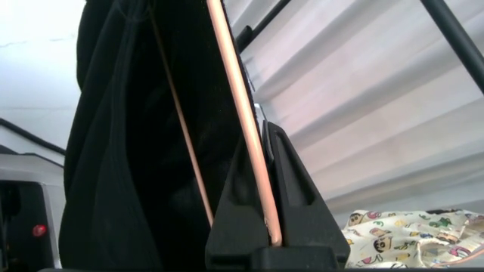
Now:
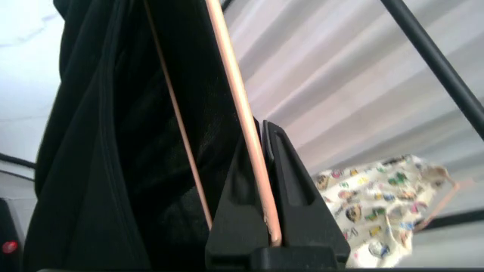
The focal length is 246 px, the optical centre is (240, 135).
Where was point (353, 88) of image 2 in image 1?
[389, 113]
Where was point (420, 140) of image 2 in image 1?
[460, 176]
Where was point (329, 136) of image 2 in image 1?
[357, 159]
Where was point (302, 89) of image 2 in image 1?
[334, 108]
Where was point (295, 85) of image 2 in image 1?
[327, 102]
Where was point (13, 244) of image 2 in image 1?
[43, 228]
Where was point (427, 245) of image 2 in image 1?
out of view
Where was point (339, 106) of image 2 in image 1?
[371, 130]
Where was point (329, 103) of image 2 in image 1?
[361, 125]
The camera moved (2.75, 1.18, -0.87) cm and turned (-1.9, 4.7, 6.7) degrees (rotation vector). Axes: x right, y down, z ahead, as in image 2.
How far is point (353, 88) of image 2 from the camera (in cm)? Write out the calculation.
Match in image 1: (389, 113)
Lens distortion: small
Without the rotation = (389, 113) rotated by (1.9, -4.7, -6.7) degrees = (359, 90)
Parallax in x = 359 - 353 = 6 px, too small to triangulate
Estimated depth ≈ 110.8 cm
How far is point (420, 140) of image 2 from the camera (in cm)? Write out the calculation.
Match in image 1: (460, 176)
Lens distortion: small
Without the rotation = (460, 176) rotated by (1.9, -4.7, -6.7) degrees = (428, 142)
Parallax in x = 428 - 420 = 8 px, too small to triangulate
Estimated depth ≈ 96.1 cm
